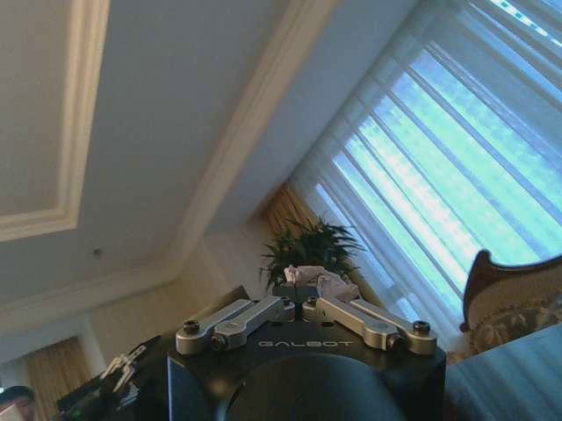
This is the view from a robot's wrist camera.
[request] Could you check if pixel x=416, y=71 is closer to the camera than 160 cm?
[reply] no
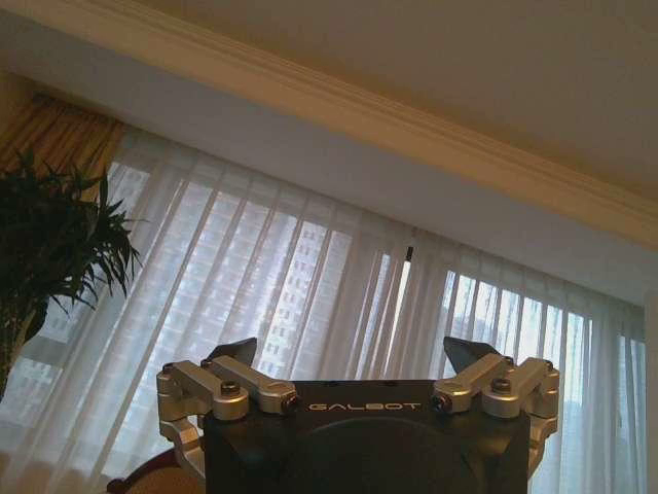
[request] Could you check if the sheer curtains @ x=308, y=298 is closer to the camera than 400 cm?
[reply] yes
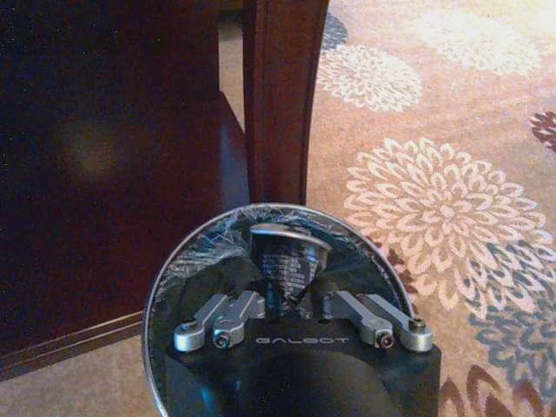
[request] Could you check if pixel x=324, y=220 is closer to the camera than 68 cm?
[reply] yes
